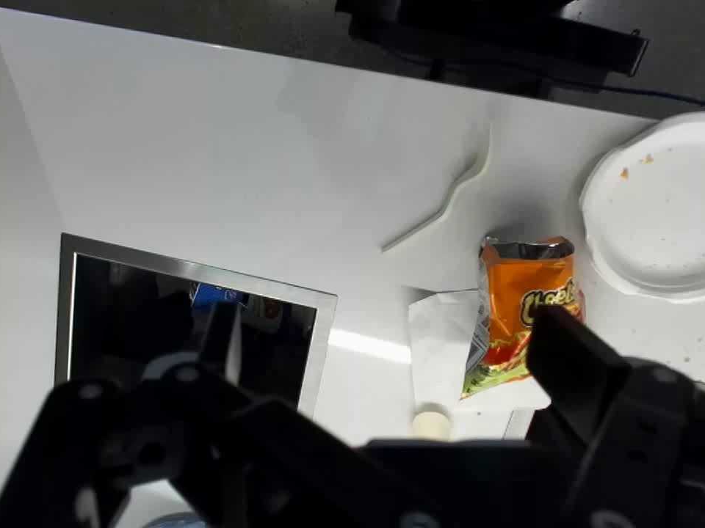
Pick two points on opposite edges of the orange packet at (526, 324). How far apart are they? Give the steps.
True size ≈ 11.6 cm
Opposite edges: (519, 379), (537, 242)
Size in the image = √((537 − 519)² + (379 − 242)²) = 138 px
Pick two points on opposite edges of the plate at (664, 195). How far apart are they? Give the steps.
True size ≈ 14.1 cm
Opposite edges: (663, 122), (663, 298)
Size in the image = 298 − 122 = 176 px
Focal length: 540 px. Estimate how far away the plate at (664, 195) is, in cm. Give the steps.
Depth = focal length × true size / size in the image = 540 × 14.1 / 176 = 43.3 cm
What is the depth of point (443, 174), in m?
0.462
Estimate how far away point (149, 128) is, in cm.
50.5
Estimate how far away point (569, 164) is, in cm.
44.0
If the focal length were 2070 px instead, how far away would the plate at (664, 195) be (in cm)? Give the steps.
Depth = focal length × true size / size in the image = 2070 × 14.1 / 176 = 165.8 cm
